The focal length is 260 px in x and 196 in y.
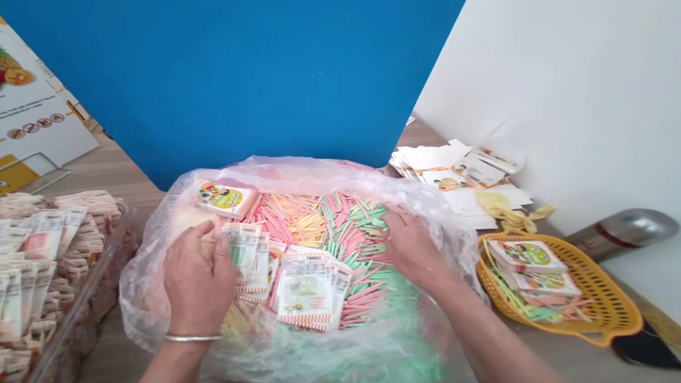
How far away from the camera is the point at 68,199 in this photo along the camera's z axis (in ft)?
1.300

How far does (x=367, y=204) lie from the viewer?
1.551 ft

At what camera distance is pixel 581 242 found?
55.0cm

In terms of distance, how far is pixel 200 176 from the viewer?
15.82 inches

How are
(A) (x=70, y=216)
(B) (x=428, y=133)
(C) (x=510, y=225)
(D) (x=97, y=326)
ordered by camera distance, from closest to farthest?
(A) (x=70, y=216)
(D) (x=97, y=326)
(C) (x=510, y=225)
(B) (x=428, y=133)

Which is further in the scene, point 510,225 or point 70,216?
point 510,225

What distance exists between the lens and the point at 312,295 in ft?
1.146

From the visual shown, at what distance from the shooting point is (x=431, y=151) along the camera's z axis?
2.578 feet

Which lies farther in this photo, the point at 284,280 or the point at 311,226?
the point at 311,226

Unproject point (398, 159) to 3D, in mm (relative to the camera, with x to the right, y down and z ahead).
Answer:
(159, -122, 759)

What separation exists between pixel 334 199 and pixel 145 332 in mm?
342

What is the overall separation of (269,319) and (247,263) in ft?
0.294

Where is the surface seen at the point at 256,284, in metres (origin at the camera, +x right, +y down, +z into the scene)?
(-0.111, 0.158, 0.346)

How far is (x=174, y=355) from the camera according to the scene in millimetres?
251

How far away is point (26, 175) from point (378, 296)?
3.094 feet

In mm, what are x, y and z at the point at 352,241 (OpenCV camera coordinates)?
(16, 100, 430)

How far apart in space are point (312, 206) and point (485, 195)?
454 millimetres

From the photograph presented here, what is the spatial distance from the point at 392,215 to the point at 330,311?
0.635 feet

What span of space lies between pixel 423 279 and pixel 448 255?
0.118 metres

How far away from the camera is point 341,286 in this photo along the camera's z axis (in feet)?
1.227

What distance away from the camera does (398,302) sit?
0.393 m

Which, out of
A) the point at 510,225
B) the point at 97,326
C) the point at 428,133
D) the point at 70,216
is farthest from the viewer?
the point at 428,133
